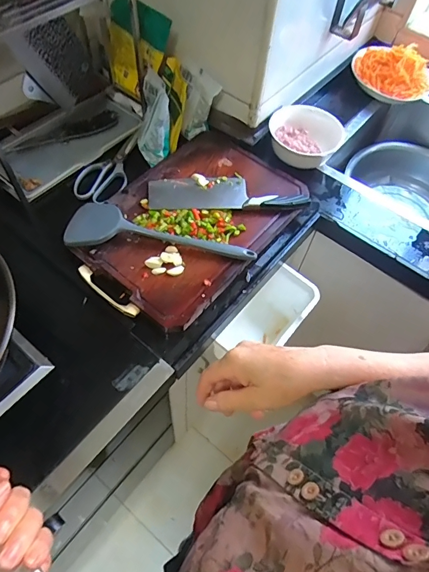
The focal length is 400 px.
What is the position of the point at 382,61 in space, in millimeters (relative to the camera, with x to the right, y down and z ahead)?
(406, -541, 957)

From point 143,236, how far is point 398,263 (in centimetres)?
46.0

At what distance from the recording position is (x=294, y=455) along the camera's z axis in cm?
31.0

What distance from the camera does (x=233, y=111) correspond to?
31.17 inches

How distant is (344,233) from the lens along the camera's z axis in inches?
29.71

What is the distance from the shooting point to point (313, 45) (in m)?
0.882

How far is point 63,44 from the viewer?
0.653m

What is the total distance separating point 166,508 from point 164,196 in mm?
925

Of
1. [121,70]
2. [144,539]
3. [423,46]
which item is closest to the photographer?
[121,70]

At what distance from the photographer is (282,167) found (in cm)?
79.4

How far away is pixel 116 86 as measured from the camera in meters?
0.833

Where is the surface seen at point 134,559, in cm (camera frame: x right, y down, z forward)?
(-22.3, 76.5, 111.0)

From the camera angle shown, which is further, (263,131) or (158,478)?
(158,478)

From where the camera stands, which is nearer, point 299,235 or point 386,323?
point 299,235

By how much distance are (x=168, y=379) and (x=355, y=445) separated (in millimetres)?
339

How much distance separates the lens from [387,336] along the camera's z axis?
860 millimetres

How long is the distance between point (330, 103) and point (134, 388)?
2.861 feet

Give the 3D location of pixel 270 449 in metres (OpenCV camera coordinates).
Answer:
(0.047, 0.138, 0.334)

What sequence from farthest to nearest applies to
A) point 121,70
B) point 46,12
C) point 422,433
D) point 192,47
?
point 121,70 > point 192,47 > point 46,12 > point 422,433

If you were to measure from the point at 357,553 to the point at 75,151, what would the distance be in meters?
0.835

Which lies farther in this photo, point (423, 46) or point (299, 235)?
point (423, 46)

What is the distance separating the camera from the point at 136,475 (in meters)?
1.148

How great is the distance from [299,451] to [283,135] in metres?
0.680
